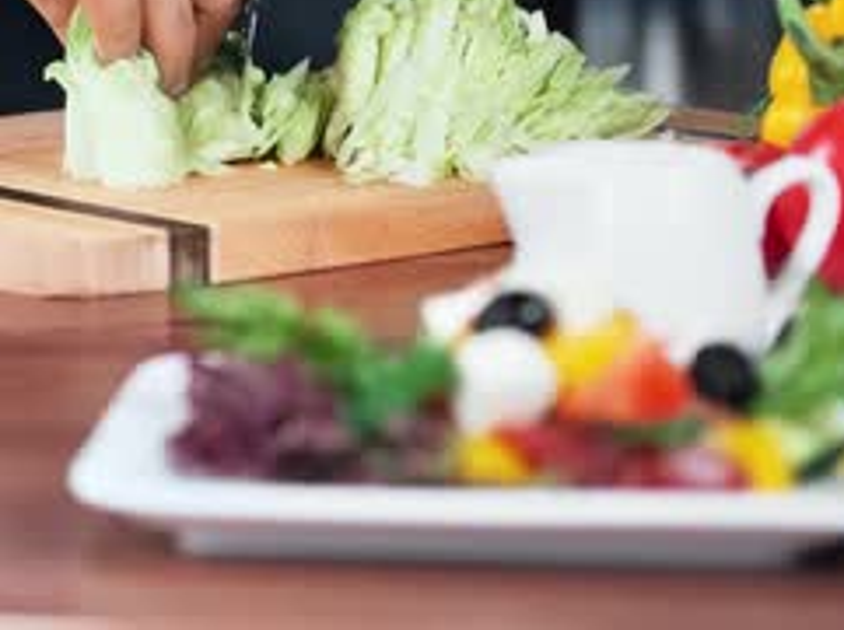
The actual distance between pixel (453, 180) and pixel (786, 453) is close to 0.6 m.
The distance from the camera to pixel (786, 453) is 1.3 m.
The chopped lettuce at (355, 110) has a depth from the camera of 1.9 m.
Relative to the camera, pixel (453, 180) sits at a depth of 1.9 m.
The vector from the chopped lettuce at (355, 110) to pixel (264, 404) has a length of 0.6 m.
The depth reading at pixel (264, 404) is 1.3 m.
